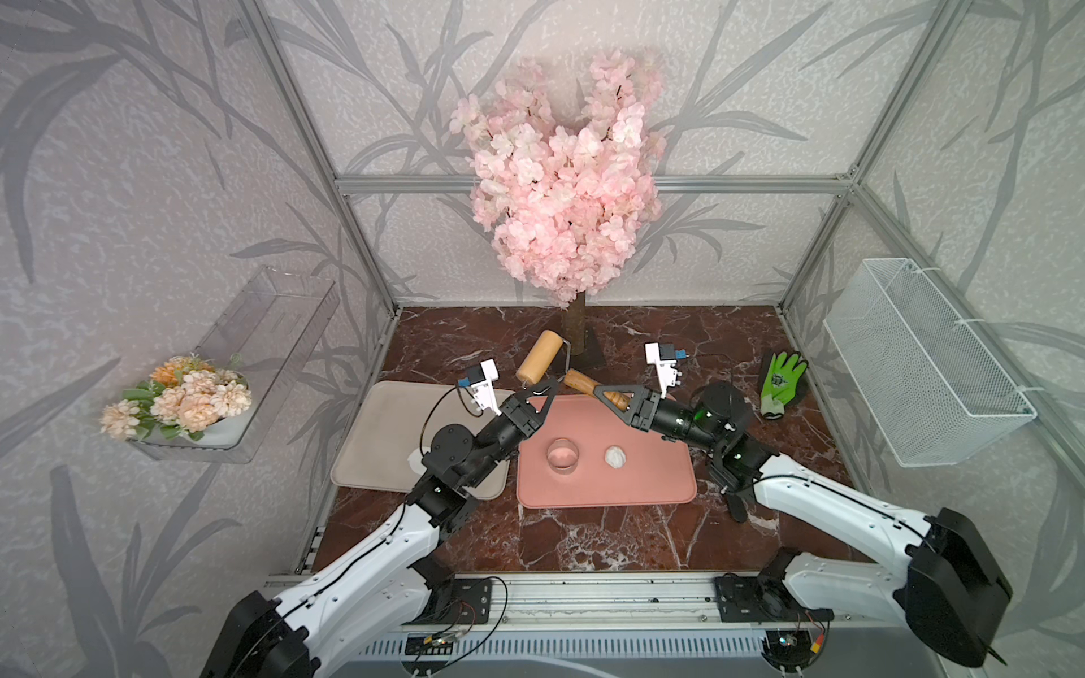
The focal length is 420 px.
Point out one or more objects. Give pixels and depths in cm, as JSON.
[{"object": "white dough ball", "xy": [615, 457], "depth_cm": 89.9}, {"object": "peach artificial flower bouquet", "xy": [190, 395], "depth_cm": 50.2}, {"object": "white wire mesh basket", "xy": [939, 399], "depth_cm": 62.1}, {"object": "round metal cutter ring", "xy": [562, 453], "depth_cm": 92.7}, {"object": "aluminium base rail", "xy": [539, 625], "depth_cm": 73.7}, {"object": "artificial cherry blossom tree", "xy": [563, 205], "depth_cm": 64.2}]
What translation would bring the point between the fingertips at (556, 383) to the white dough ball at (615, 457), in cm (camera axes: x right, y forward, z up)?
12.0, 21.1, -18.1
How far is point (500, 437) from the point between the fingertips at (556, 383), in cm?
12.6
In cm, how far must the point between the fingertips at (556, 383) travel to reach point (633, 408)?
13.4
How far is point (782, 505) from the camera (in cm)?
54.7
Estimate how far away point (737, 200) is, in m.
1.029
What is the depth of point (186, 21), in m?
0.613
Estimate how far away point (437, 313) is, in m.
1.221
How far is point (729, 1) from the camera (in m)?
0.729
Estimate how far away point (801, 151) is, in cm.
92.8
